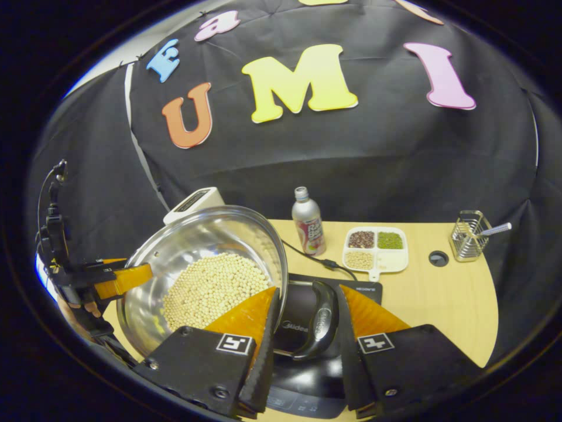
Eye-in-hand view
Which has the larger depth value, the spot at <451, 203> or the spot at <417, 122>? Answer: spot at <451, 203>
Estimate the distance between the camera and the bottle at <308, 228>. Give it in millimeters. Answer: 413
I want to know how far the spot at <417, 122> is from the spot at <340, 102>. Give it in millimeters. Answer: 244
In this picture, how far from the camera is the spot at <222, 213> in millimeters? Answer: 240
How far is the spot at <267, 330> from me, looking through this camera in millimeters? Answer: 78
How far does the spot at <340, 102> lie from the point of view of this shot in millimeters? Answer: 463
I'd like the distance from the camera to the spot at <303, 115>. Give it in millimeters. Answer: 536
